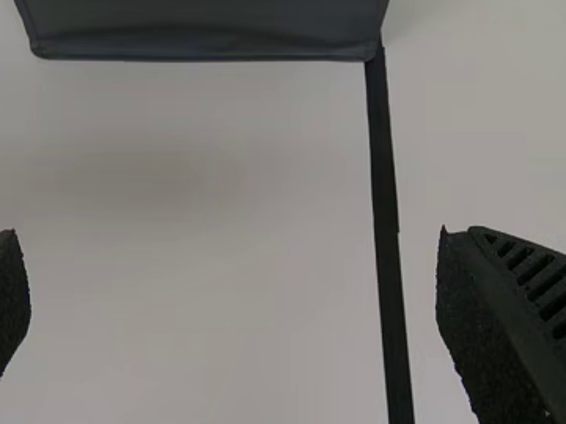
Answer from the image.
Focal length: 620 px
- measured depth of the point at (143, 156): 19.2 inches
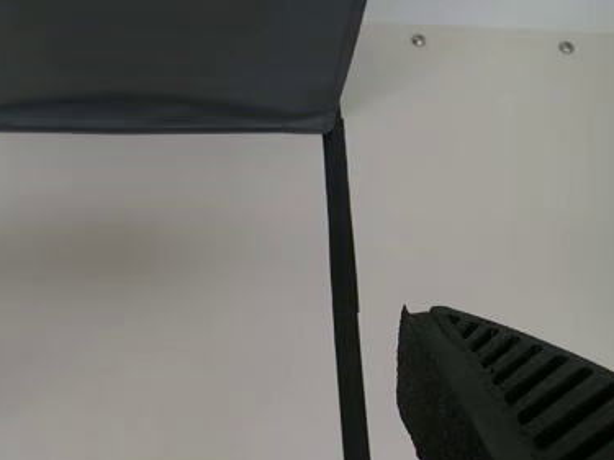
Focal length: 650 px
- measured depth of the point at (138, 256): 18.6 inches
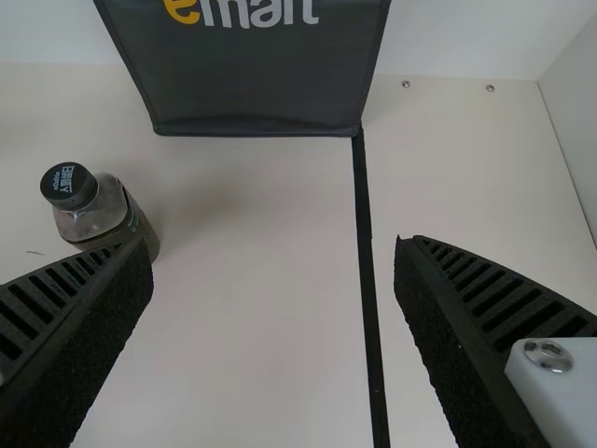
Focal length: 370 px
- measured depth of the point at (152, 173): 19.6 inches
